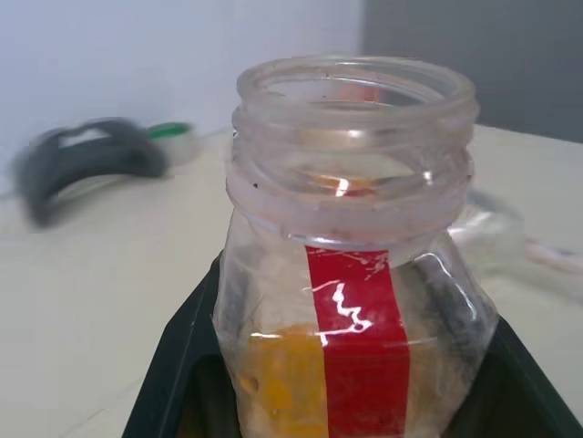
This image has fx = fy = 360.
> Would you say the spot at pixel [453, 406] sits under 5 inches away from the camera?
yes
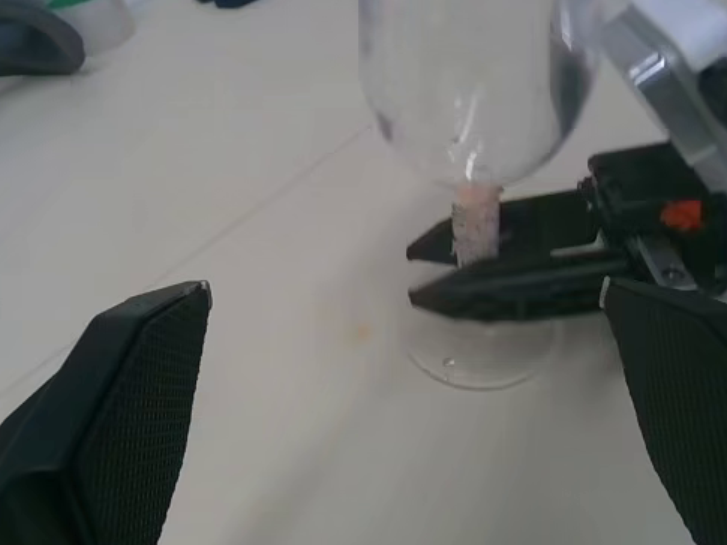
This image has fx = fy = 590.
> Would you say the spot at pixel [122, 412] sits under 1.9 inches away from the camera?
no
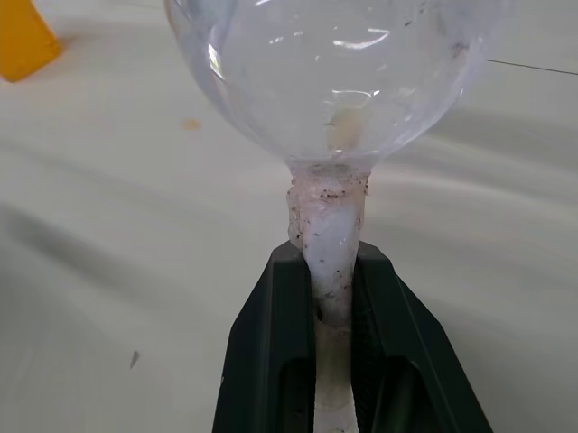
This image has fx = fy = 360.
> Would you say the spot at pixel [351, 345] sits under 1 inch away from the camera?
no
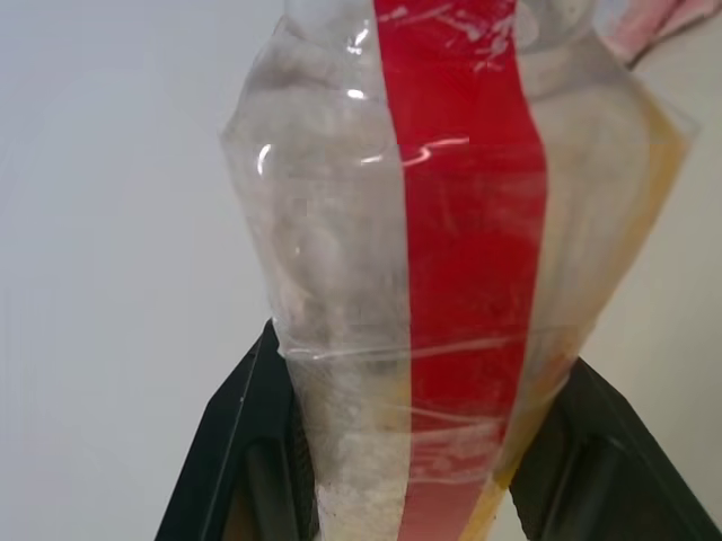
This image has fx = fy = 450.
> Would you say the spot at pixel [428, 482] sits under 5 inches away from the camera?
yes
